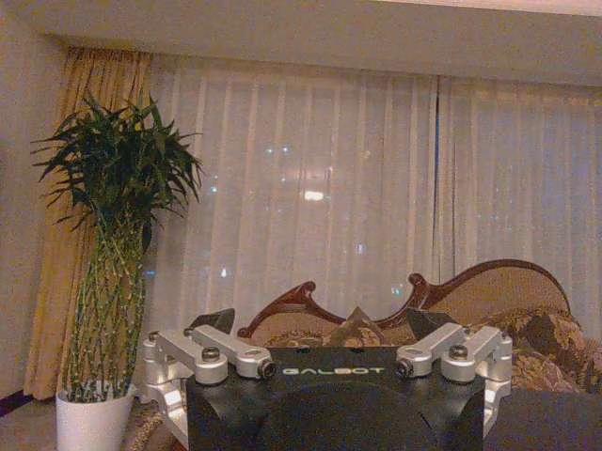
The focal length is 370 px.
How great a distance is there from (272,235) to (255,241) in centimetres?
12.6

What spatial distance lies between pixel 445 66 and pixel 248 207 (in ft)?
5.25

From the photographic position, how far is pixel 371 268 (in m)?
2.58

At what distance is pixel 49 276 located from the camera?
92.46 inches

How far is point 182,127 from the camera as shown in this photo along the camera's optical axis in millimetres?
2609

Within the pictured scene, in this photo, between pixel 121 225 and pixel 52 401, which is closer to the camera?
pixel 121 225

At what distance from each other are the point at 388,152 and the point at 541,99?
49.18 inches

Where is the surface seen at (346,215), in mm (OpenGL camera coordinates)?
(310, 105, -2607)

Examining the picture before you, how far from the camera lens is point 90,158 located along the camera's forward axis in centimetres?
172.2

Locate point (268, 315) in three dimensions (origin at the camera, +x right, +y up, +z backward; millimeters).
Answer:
(-174, -438, -1921)

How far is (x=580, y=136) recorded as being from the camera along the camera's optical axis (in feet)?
8.94

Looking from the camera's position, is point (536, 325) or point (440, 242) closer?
point (536, 325)

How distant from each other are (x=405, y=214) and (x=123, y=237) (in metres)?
1.80

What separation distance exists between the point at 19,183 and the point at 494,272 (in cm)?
278.1

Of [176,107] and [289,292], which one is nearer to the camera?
[289,292]

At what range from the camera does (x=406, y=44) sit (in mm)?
2173

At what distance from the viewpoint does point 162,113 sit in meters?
2.61

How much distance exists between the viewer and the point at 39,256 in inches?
94.92

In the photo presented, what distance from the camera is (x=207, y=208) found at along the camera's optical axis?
8.511 ft

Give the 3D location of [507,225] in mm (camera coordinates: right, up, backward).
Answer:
(1470, 33, -2648)

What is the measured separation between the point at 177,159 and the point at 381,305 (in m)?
1.62
